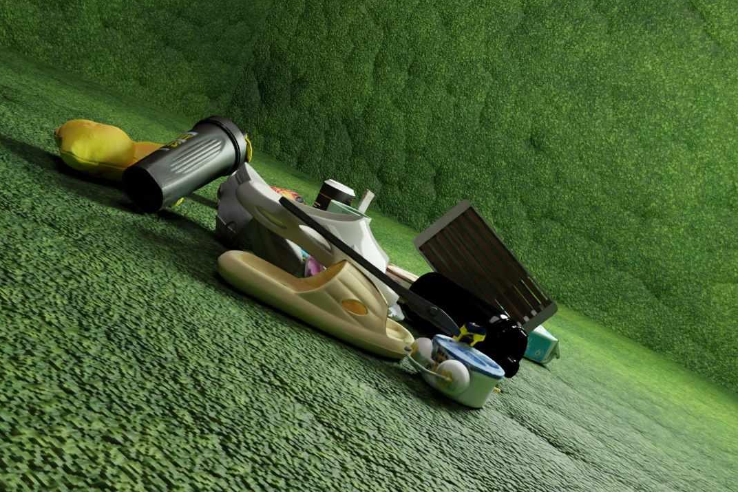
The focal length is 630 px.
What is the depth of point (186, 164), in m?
0.889
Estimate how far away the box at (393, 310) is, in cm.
96.4
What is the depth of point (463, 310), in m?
0.873
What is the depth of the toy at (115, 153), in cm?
96.4
